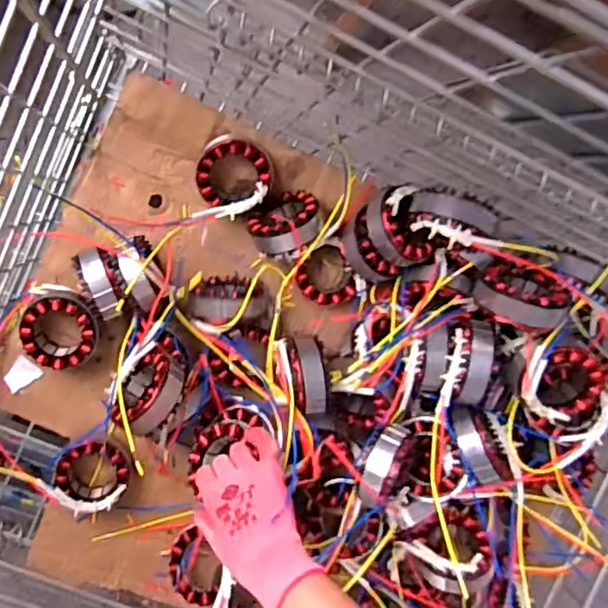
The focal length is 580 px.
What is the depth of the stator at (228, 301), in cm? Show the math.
Opposite edges: (185, 302), (271, 302)
Actual size ≈ 9.8 cm
Size in pixels = 271 - 185 = 86 px
Distance from the camera = focal length * actual size / size in pixels = 580 * 9.8 / 86 = 66.1 cm
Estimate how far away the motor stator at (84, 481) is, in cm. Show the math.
Opposite edges: (48, 476), (132, 476)
Actual size ≈ 9.8 cm
Size in pixels = 132 - 48 = 84 px
Distance from the camera = focal length * actual size / size in pixels = 580 * 9.8 / 84 = 67.7 cm
